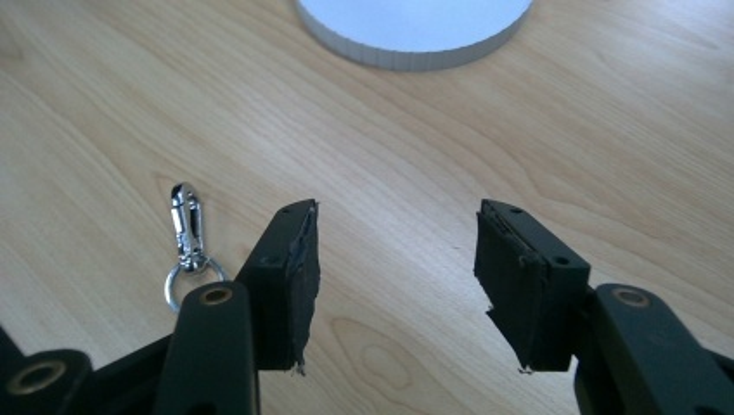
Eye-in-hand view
The estimated depth of the hook at pixel [186, 239] from the camera is 18.8 centimeters.
Given the point at [289, 322] and the point at [276, 376], the farther one from the lens is the point at [276, 376].
The point at [393, 358] lies at roughly 17.2 centimeters from the camera.
A straight line from the point at [686, 279] to the hook at pixel [186, 239] would be 24.8 centimeters long.
Comparing the point at [712, 365] with the point at [686, 279], the object at greater depth is the point at [686, 279].
The direct distance between the point at [393, 358] and the point at [284, 211] works out to 10.7 centimeters.
